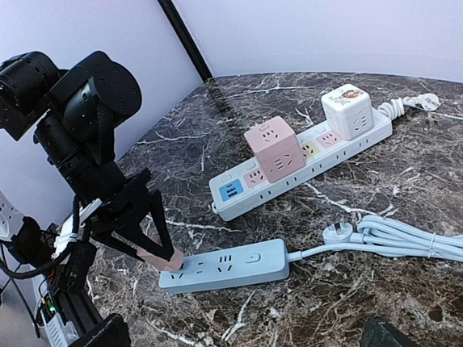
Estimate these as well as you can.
If you push the white cube near (347, 105) sideways from its right side, as seen from the camera, does it move toward the gripper or away from the gripper?
A. away from the gripper
B. toward the gripper
B. toward the gripper
A lid slides in horizontally and hides the white cube near (347, 105) only after hiding the pink cube near (273, 143). From which side of the image does it enter: right or left?
A. right
B. left
B. left
Calling sorted(objects, key=lambda o: o.y) on pixel coordinates with y pointing down, which is first, the white power strip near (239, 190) or the white cube near (347, 105)?
A. the white cube
B. the white power strip
A. the white cube
